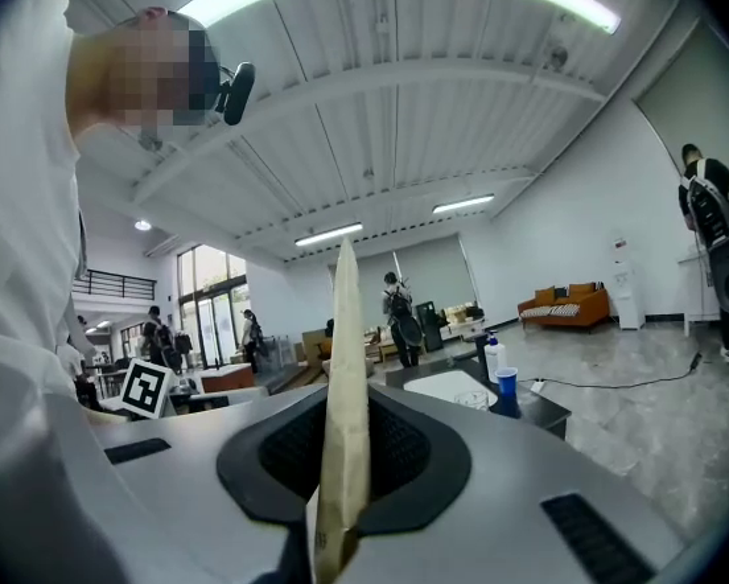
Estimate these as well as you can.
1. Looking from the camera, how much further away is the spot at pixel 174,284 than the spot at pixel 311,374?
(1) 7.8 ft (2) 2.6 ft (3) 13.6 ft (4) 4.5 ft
4
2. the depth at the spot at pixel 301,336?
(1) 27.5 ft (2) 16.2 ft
2
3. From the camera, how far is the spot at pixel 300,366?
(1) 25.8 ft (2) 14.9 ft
2
